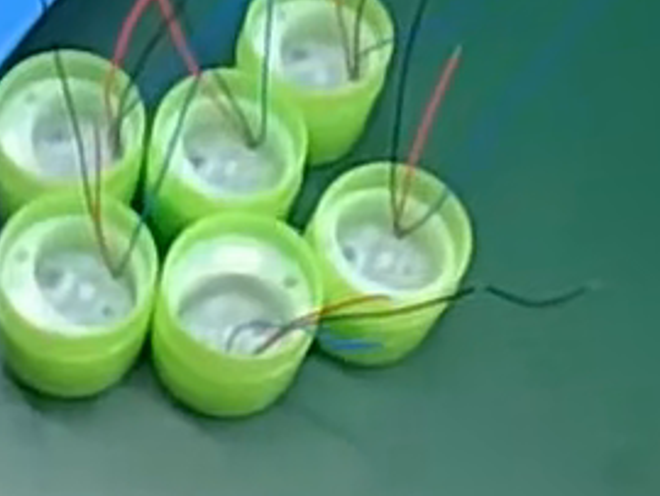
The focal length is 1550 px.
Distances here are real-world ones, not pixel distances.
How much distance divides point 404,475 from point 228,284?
0.05 metres

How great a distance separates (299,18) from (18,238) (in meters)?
0.08

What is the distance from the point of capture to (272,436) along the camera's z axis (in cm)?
29.5

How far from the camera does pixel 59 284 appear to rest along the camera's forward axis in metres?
0.29

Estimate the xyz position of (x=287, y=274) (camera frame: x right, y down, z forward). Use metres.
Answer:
(-0.008, 0.005, 0.288)

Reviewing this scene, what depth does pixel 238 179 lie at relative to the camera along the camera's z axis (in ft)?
1.00

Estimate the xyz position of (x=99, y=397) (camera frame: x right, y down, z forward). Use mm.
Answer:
(-44, 28, 293)

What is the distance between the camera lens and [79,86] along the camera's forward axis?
0.29 metres

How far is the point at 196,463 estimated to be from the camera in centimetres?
29.1

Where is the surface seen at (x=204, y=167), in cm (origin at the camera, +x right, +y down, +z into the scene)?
(-2.5, -1.6, 30.3)

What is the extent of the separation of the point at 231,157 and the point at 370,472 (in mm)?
67

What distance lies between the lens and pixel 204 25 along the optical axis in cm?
33.4

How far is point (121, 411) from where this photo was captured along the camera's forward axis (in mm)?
294

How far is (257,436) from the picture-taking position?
0.29 meters

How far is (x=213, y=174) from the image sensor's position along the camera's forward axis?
0.30m

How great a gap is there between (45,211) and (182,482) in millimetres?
56
